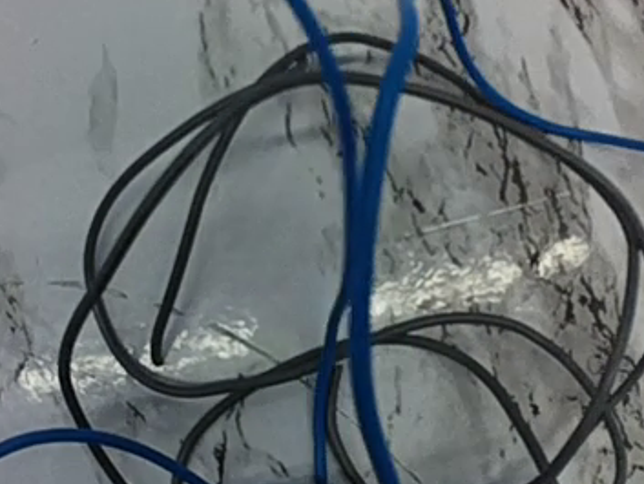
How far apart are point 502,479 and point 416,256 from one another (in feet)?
0.139

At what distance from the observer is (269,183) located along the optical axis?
0.107 m

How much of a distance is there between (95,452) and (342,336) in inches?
1.86

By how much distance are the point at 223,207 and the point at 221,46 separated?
0.098ft

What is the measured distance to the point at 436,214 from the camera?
0.108m

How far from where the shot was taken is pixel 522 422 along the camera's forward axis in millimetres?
103

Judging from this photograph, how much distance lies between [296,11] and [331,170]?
0.102 feet

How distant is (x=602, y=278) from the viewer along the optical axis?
0.107 meters

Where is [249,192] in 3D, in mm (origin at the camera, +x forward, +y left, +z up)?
(107, 12, 8)

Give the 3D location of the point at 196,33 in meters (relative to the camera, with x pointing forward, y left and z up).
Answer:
(0.110, 0.023, 0.038)

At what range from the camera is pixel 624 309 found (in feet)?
0.349

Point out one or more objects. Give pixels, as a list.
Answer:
- black cable (95, 258)
- blue cable (356, 212)

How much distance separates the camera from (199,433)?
0.102 meters

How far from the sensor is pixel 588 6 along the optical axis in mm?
114

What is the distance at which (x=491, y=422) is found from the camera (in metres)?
0.104
